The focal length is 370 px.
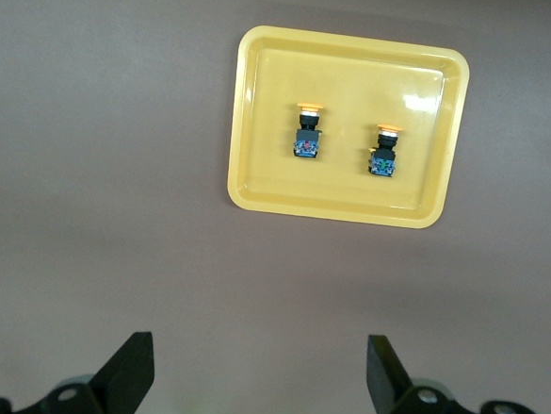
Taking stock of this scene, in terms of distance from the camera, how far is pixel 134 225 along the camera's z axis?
601mm

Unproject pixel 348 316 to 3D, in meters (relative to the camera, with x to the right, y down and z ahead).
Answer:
(0.124, 0.187, 0.619)

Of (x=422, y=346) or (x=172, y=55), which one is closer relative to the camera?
(x=172, y=55)

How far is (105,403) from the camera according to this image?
114mm

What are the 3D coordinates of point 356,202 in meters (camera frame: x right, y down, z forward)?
(0.130, -0.008, 0.583)

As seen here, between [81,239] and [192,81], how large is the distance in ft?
1.034

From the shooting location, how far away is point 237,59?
1.710 feet

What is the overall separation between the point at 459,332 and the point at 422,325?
67mm

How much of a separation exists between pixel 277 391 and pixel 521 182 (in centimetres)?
54.6

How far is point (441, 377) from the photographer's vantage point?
2.086ft

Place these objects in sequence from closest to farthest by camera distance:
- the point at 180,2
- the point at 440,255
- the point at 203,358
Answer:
1. the point at 180,2
2. the point at 440,255
3. the point at 203,358

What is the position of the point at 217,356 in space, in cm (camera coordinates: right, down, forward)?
(-10.3, 26.2, 64.2)

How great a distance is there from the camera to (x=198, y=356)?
64.3 cm

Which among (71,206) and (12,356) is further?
(12,356)

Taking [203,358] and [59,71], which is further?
[203,358]

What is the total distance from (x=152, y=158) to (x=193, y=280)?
0.689 ft

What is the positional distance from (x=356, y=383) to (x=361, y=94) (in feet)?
1.626

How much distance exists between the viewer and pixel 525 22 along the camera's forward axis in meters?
0.521

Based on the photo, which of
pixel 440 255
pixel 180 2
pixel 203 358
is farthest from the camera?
pixel 203 358

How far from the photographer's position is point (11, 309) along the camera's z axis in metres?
0.637

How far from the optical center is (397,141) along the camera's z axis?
0.562 meters

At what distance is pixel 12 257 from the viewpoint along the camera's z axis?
0.618 metres

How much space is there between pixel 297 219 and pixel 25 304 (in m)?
0.488
